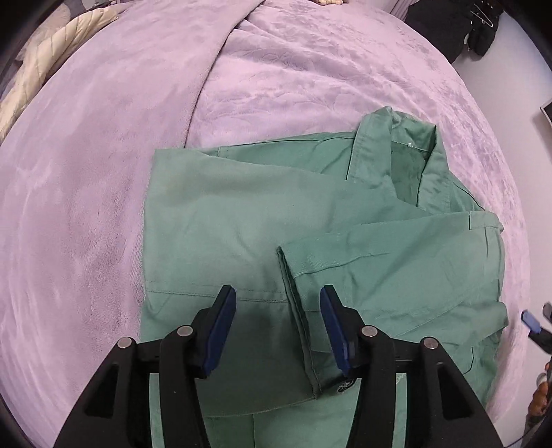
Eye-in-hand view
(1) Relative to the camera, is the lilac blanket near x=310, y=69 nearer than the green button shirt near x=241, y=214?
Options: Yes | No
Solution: No
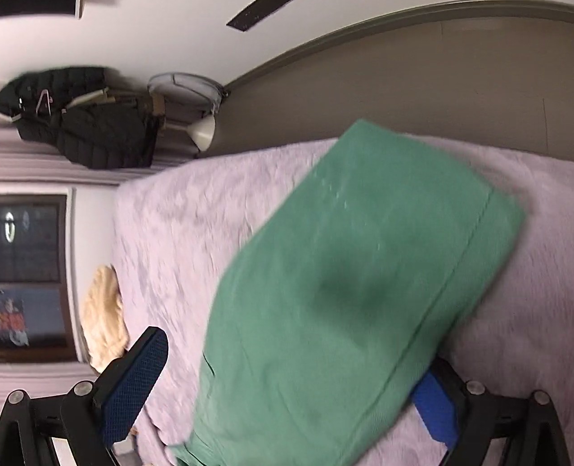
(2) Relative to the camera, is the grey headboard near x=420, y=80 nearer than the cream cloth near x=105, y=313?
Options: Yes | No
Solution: Yes
